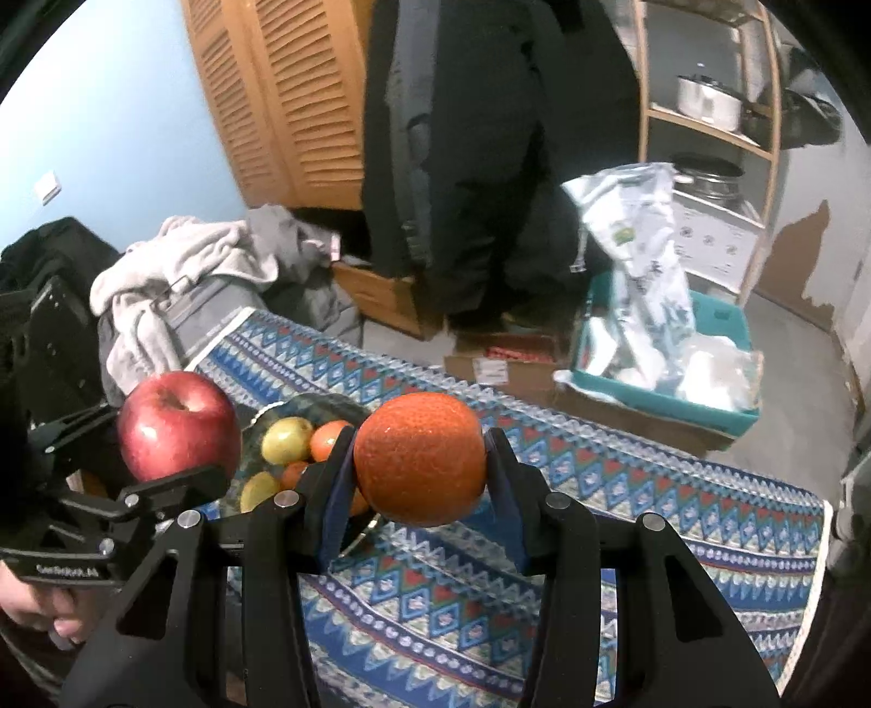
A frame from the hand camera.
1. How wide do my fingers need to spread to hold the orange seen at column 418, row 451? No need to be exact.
4 centimeters.
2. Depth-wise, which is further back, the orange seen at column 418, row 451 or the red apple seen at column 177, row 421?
The red apple.
